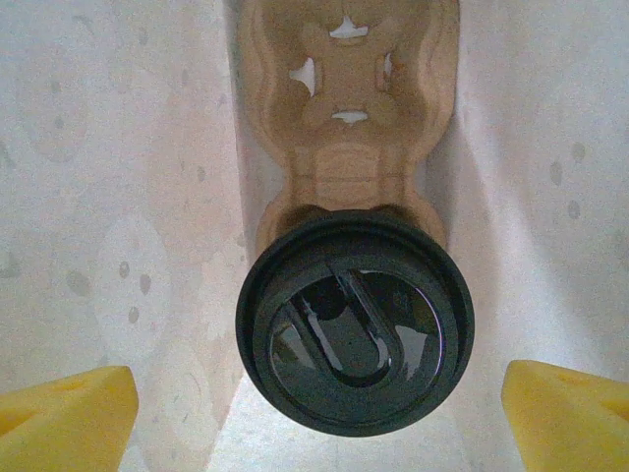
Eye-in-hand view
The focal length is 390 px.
How far is the coffee cup at (x=354, y=320) from where the fingertips are? Around 3.9 cm
